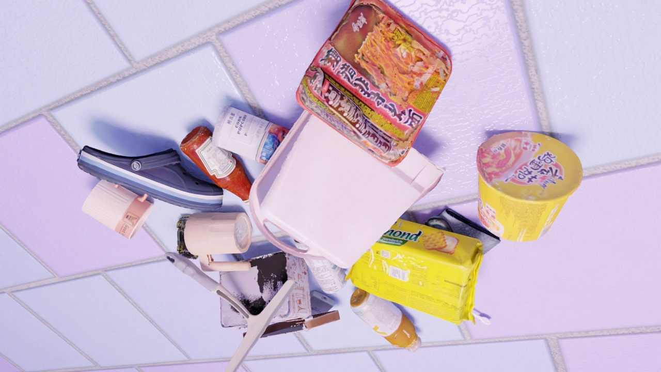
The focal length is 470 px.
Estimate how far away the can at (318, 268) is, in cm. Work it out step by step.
Endpoints: (294, 243), (346, 275)
Real size ≈ 11.8 cm
Size in pixels = sqrt((346 - 294)^2 + (275 - 243)^2) = 61 px
Distance from the camera = focal length * real size / size in pixels = 470 * 11.8 / 61 = 90.9 cm
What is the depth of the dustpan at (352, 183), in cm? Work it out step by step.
Endpoints: (414, 148), (334, 263)
Real size ≈ 21.9 cm
Size in pixels = sqrt((414 - 334)^2 + (263 - 148)^2) = 140 px
Distance from the camera = focal length * real size / size in pixels = 470 * 21.9 / 140 = 73.5 cm
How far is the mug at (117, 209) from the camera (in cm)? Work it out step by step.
Endpoints: (90, 191), (143, 223)
Real size ≈ 12.2 cm
Size in pixels = sqrt((143 - 90)^2 + (223 - 191)^2) = 62 px
Distance from the camera = focal length * real size / size in pixels = 470 * 12.2 / 62 = 92.5 cm
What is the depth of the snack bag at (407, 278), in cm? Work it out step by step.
Endpoints: (346, 276), (474, 321)
Real size ≈ 23.4 cm
Size in pixels = sqrt((474 - 346)^2 + (321 - 276)^2) = 136 px
Distance from the camera = focal length * real size / size in pixels = 470 * 23.4 / 136 = 80.9 cm
